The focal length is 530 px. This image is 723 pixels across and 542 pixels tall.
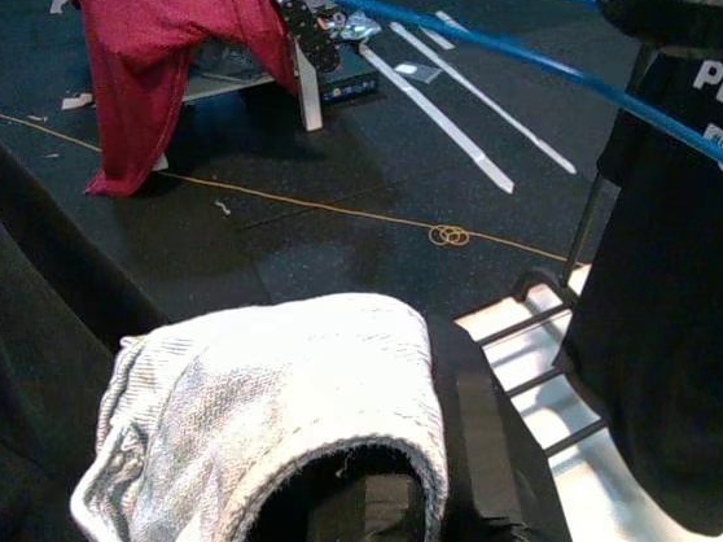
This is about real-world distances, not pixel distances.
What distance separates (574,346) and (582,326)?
0.158ft

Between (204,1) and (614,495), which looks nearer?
(614,495)

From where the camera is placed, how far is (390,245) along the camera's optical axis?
1.193 m

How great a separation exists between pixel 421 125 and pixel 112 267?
4.082 feet

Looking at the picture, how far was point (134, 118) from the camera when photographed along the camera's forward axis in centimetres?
115.6

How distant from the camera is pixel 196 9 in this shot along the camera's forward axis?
3.631 ft

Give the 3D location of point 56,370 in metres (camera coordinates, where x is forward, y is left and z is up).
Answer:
(0.289, 0.164, -0.054)

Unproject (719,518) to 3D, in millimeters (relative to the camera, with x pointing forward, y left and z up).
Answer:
(679, -475, -327)

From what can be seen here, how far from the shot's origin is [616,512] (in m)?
0.860

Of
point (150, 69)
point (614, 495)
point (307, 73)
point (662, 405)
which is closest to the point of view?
point (662, 405)

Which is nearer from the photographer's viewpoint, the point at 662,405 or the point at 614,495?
the point at 662,405

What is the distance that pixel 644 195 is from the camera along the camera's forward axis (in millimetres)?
656

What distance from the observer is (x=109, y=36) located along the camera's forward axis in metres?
1.060

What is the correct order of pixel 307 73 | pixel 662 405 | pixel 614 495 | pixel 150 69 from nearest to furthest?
pixel 662 405
pixel 614 495
pixel 150 69
pixel 307 73

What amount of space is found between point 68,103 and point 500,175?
1.270 meters

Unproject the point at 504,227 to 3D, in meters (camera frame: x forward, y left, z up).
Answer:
(1.228, -0.339, 0.102)

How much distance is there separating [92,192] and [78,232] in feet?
3.564

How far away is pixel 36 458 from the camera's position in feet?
0.832

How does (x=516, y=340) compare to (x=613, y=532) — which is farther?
(x=516, y=340)

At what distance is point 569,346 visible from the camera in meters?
0.867

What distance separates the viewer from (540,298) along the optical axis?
1086 mm

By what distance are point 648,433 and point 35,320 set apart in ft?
2.513

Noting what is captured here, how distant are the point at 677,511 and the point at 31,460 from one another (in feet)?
2.607
